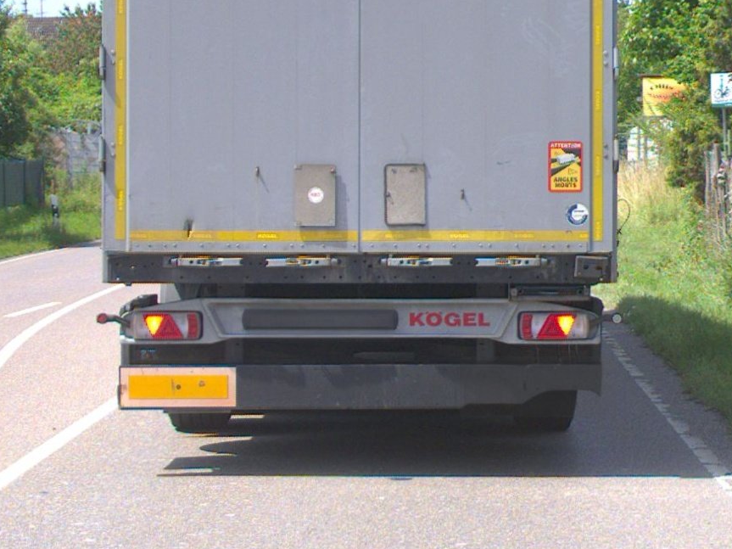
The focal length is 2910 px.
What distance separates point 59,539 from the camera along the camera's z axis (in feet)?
40.1

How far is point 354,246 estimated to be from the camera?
46.1 feet

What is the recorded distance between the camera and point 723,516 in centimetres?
1300

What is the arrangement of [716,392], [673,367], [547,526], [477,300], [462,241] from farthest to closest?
[673,367], [716,392], [477,300], [462,241], [547,526]

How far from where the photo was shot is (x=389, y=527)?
1257 cm

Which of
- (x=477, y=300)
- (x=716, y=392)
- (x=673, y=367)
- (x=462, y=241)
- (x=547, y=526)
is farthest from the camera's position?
(x=673, y=367)

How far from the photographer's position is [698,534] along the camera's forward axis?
487 inches

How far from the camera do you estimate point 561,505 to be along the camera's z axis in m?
13.6

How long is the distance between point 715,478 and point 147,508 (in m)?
2.99

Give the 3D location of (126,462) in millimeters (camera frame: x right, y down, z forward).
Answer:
(-1249, 973, 15296)

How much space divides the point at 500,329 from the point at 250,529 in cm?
222

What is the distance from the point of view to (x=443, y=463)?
49.6 feet

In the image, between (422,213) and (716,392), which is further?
(716,392)

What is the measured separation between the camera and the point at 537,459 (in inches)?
613

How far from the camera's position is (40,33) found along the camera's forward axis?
58.9 metres

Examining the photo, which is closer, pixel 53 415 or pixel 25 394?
pixel 53 415

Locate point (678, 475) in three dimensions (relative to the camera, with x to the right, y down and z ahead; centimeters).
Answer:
(158, 102, 1473)

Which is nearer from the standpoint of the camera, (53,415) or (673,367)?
(53,415)

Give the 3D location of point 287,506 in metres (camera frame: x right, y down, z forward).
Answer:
(-0.36, 1.05, 13.34)

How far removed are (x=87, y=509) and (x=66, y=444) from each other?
10.2 feet

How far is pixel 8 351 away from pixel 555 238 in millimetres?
11291

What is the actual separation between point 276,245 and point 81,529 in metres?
2.12

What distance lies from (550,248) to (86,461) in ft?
8.53
